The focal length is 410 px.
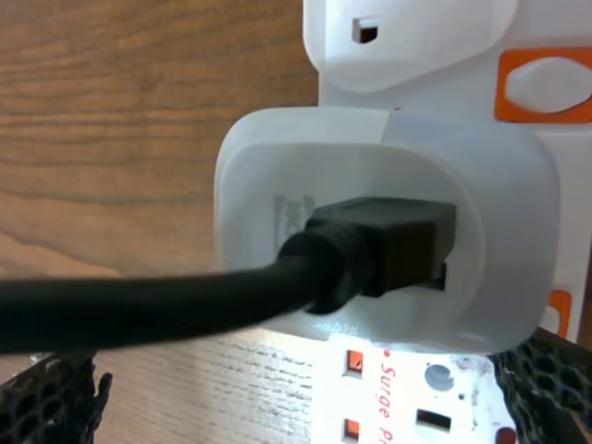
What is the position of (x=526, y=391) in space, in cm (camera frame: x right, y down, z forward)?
(4.7, 3.5, 8.5)

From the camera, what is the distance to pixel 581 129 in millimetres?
89

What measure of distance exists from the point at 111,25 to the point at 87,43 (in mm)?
16

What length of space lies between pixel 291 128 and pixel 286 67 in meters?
0.066

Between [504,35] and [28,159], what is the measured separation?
0.694 feet

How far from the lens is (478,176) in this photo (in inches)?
2.61

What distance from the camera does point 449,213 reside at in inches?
2.41

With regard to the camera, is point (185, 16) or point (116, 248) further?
point (116, 248)

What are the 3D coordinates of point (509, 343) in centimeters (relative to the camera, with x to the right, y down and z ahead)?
(3.7, 2.1, 7.2)

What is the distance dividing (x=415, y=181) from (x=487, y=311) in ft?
0.082

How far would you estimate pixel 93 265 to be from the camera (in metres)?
0.192

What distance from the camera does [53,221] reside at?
19.9cm

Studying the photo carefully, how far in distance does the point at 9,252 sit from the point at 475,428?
9.38 inches

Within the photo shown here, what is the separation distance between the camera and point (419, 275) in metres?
0.048

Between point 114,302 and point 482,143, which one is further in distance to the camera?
point 482,143

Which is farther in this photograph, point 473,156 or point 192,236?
point 192,236

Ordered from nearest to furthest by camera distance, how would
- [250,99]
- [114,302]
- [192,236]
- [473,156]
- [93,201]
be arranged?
[114,302] < [473,156] < [250,99] < [192,236] < [93,201]

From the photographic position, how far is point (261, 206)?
0.082 metres

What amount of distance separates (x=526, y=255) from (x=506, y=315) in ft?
0.036

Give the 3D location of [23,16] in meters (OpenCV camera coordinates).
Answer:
(-0.128, -0.096, 0.183)

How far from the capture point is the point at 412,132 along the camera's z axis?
0.071 meters

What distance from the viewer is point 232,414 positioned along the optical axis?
17.2 cm

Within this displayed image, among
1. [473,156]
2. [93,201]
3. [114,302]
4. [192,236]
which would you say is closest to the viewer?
[114,302]
